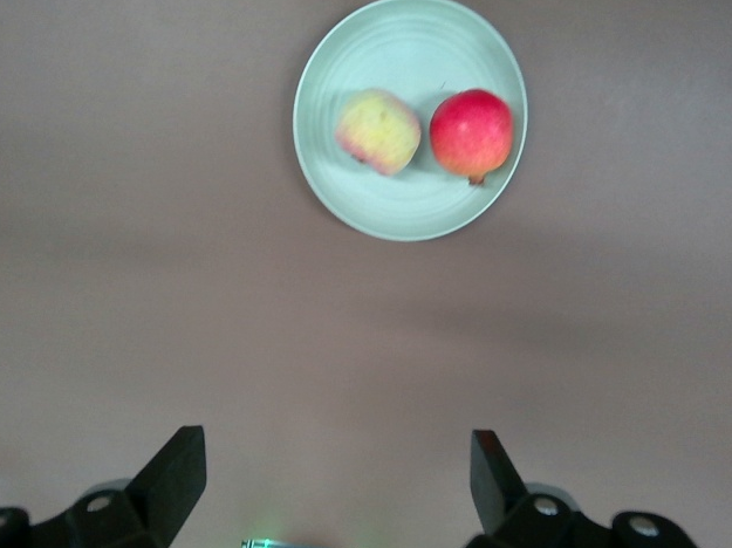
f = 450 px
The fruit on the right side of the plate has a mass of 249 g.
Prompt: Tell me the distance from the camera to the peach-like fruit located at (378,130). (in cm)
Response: Depth: 41.0 cm.

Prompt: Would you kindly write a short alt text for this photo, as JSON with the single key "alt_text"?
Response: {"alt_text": "Two pieces of fruit on a round plate, seen from above, with two gripper fingers at the bottom of the view"}

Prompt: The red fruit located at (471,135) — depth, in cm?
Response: Its depth is about 39.6 cm.

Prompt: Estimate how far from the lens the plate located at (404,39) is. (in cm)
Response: Roughly 42.9 cm.

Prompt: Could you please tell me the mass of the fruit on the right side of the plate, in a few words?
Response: 249 g

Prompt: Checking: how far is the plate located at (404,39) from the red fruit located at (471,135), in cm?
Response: They're about 12.1 cm apart.

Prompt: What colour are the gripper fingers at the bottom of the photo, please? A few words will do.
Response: Black

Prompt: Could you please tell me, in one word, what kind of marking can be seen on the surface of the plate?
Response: Rings

